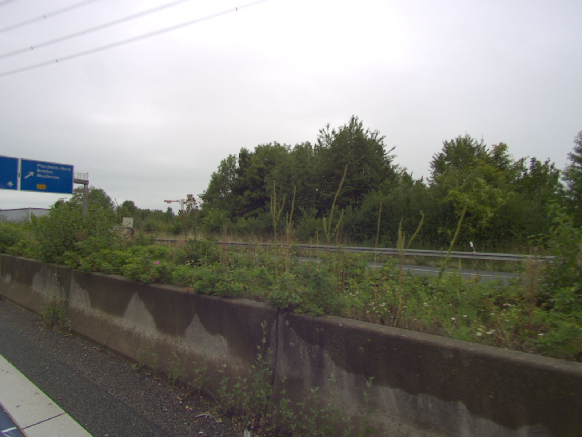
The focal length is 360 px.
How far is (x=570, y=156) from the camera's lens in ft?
65.9

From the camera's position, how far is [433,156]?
104 feet

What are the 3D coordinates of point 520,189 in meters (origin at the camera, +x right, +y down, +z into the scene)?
(15.22, -1.89, 25.21)

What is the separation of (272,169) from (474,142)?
21666 mm

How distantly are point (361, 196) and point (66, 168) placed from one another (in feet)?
142

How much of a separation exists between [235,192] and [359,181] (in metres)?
27.6

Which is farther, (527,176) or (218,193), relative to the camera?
(218,193)

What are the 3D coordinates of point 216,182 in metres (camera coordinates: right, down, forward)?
(-9.74, -4.47, 46.57)

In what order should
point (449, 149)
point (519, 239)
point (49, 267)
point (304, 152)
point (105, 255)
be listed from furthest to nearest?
point (304, 152)
point (449, 149)
point (519, 239)
point (49, 267)
point (105, 255)

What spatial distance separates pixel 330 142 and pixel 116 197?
2970cm

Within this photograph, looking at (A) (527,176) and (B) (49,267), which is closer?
(B) (49,267)

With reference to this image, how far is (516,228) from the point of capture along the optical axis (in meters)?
20.5

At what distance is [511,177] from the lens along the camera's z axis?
26.3 metres

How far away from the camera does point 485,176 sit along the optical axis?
22817mm

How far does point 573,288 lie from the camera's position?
11.3 meters

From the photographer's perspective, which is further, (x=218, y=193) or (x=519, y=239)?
(x=218, y=193)

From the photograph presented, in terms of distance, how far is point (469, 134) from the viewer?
29.3 meters

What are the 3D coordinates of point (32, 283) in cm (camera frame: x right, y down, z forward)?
(-461, 112, 618)

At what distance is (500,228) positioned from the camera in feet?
68.4

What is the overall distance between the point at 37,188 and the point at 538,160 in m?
56.2

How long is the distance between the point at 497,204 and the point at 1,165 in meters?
54.7

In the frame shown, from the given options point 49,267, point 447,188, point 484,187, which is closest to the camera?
point 49,267

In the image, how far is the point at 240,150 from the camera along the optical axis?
147 feet
